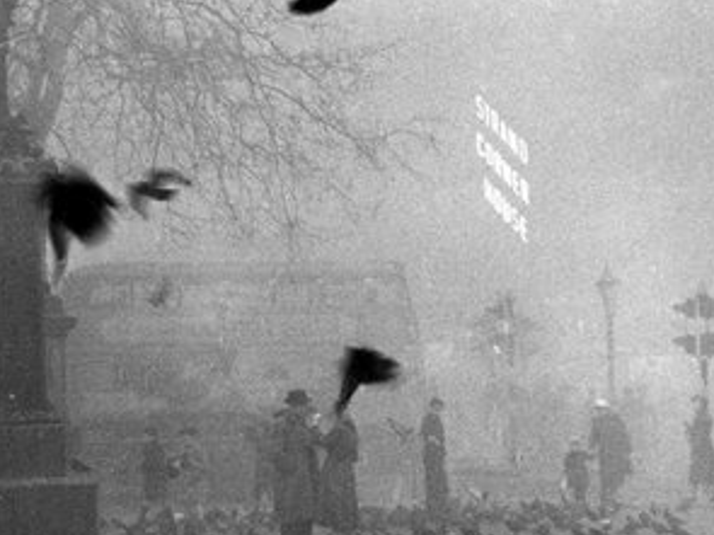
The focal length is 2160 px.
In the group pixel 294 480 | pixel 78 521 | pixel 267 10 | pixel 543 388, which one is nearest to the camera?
pixel 78 521

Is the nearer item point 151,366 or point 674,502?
point 674,502

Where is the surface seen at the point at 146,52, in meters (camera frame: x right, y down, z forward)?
(-2.86, -2.93, 29.58)

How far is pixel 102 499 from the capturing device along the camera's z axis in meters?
41.7

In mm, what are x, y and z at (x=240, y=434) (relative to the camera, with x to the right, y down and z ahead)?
(-2399, 3459, 45224)

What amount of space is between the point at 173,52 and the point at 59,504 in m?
13.3

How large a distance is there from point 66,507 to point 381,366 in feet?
105

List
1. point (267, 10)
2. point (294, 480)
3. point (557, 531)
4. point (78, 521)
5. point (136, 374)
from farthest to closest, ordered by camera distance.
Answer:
1. point (136, 374)
2. point (267, 10)
3. point (557, 531)
4. point (294, 480)
5. point (78, 521)

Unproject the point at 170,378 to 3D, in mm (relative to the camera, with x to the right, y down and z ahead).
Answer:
(-4219, 2522, 49569)

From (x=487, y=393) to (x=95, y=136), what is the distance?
29.6 metres

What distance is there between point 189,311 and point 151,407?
4.51 m

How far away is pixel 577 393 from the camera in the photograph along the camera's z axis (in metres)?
71.5

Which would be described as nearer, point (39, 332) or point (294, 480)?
point (39, 332)

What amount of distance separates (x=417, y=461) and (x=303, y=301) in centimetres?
709

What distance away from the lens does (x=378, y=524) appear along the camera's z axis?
1145 inches

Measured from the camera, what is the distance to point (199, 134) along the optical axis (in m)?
29.7

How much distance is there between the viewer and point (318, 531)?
29.0m

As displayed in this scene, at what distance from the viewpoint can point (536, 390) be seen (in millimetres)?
62137

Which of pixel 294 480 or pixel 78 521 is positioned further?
pixel 294 480

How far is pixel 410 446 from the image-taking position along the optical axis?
4765 centimetres

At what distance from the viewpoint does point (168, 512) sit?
28.3 meters

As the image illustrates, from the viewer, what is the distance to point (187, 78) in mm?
29903

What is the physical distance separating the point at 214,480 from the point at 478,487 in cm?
578
